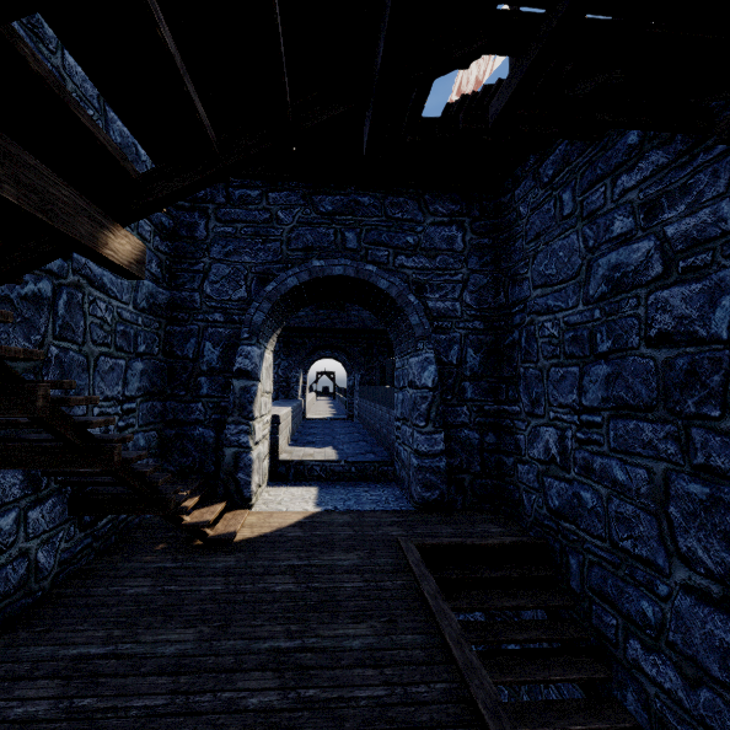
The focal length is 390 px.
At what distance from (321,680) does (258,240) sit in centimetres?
629

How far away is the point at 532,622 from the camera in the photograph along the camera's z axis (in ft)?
15.5

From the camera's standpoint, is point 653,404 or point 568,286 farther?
point 568,286

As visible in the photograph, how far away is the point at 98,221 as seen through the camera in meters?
1.66

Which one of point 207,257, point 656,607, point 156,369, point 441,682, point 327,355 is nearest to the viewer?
point 441,682

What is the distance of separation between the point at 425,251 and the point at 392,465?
474cm

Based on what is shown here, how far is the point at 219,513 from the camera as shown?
20.2 ft

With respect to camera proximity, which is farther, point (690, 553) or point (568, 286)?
point (568, 286)

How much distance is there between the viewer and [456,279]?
7.30m

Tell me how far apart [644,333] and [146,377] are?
6588mm

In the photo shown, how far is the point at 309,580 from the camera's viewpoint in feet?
14.3

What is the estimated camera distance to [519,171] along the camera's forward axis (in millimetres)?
6747

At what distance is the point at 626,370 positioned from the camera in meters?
4.32

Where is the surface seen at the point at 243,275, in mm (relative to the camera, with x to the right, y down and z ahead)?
(-2155, -1589, 6896)

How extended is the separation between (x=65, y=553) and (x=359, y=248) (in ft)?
19.6

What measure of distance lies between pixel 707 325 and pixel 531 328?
2.87 metres

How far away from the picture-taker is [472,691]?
2768mm

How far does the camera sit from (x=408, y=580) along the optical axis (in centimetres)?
443

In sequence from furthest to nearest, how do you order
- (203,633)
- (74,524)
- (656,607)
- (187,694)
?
(74,524) > (656,607) > (203,633) > (187,694)

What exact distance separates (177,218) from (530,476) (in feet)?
23.8

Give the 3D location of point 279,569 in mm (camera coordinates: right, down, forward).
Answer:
(-999, 2374, 4590)

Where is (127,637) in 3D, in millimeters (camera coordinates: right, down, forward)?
(-2009, 2291, 3304)

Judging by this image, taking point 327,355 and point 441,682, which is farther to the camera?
point 327,355
